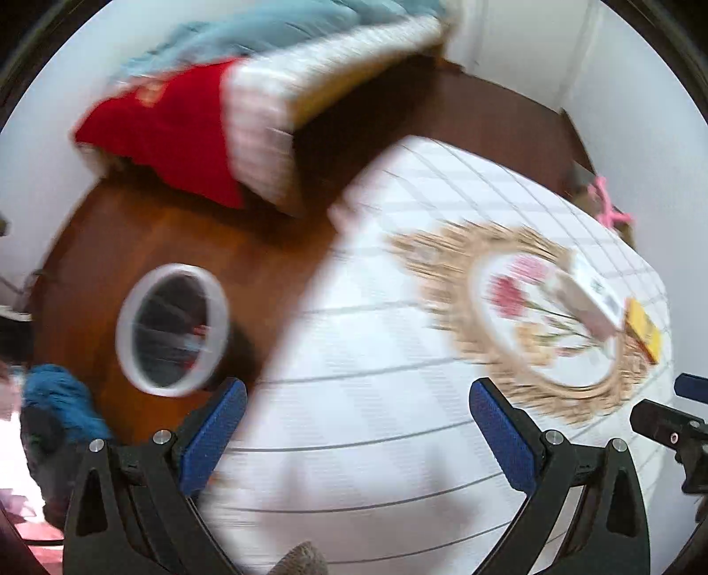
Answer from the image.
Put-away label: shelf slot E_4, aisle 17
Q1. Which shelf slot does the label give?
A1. The label gives shelf slot E_4.

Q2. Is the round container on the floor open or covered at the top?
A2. Open at the top

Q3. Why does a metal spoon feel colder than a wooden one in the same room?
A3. Metal conducts heat away from your hand faster than wood does.

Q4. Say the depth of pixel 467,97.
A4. 1.279 m

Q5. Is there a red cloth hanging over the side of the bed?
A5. Yes, there is

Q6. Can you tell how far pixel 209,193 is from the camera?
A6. 0.722 m

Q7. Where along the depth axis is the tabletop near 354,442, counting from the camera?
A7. 0.191 m

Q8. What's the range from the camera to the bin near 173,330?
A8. 0.518 m

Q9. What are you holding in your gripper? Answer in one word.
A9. Nothing

